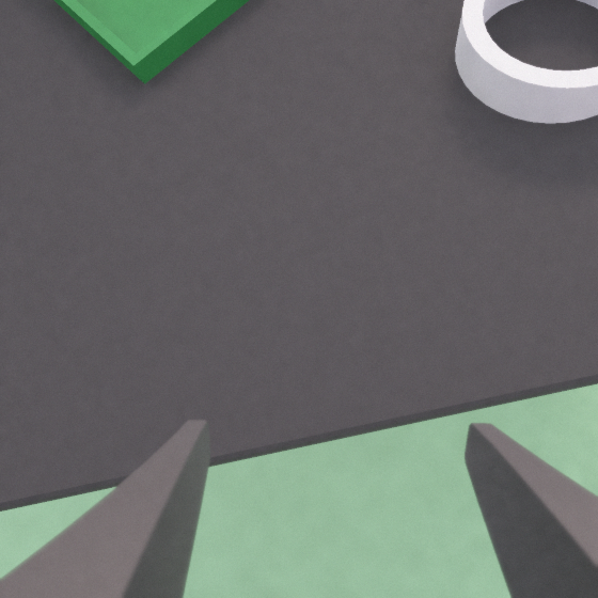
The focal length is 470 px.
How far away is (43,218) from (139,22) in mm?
143

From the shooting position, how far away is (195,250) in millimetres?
245

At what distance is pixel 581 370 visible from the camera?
7.79 inches

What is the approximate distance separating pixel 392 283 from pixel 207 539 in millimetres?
840

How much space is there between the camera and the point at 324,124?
0.259 metres

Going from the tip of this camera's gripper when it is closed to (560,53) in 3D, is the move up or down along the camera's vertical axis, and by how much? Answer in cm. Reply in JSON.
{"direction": "up", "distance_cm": 16.6}

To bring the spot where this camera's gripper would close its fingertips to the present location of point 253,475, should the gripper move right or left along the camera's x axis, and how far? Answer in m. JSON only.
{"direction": "left", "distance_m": 0.098}

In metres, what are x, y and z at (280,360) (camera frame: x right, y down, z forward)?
(-0.009, 0.028, 0.219)

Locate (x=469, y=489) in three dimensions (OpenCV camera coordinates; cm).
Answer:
(30.7, 34.3, 85.2)

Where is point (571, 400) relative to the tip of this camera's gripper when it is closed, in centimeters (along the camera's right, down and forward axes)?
(49.4, 15.2, 75.2)

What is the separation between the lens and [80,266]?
9.96 inches

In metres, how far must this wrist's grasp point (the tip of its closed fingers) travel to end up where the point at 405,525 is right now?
0.836

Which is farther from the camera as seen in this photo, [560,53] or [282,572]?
[282,572]

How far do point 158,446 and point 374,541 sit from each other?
0.759m

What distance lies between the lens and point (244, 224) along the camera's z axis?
0.246 metres

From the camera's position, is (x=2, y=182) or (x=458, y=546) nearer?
(x=2, y=182)

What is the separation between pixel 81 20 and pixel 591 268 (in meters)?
0.329

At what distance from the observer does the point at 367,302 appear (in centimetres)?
22.2

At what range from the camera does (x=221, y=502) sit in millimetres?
910

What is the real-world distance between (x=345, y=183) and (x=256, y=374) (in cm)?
10.8

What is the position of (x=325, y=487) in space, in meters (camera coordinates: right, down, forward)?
(0.049, 0.355, 0.890)

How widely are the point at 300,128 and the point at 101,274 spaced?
0.437 feet

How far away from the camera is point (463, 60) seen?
246mm

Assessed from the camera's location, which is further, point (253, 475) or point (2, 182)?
point (253, 475)

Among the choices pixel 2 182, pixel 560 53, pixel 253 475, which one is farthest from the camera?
pixel 253 475

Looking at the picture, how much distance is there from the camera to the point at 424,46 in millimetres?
266

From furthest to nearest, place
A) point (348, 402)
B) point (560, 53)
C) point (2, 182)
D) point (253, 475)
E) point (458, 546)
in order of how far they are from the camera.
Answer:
1. point (253, 475)
2. point (458, 546)
3. point (2, 182)
4. point (560, 53)
5. point (348, 402)
